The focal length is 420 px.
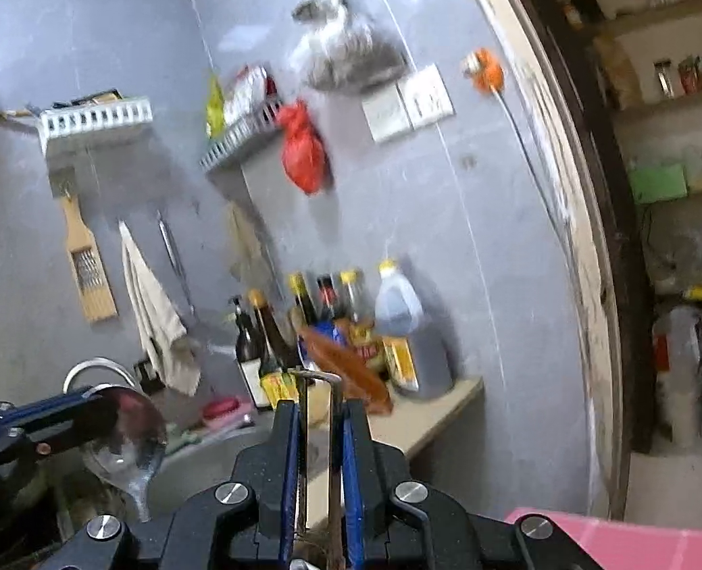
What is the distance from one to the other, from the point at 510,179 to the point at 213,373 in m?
0.756

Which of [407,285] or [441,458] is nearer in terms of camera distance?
[407,285]

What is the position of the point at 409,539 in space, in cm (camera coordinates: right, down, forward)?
(1.2, 4.8, 6.9)

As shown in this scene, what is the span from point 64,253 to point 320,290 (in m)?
0.569

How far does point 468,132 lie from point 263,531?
65.6cm

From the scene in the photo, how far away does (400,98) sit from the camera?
2.202 feet

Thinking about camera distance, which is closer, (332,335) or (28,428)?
(28,428)

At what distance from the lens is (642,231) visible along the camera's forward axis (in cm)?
148.8

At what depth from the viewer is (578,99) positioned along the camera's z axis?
1.099 m

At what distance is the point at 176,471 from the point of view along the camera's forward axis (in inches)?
28.48

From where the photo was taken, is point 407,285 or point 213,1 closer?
point 407,285

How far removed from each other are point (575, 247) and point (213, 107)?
0.827 meters

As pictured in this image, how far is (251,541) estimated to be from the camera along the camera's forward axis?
0.065 m

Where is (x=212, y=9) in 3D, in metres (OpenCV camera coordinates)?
(-0.367, -0.790, 0.942)

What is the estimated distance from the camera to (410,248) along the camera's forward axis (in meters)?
0.765

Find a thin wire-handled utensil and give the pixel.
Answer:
(335,500)

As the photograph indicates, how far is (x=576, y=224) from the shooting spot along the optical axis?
555 mm

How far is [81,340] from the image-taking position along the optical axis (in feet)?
2.416
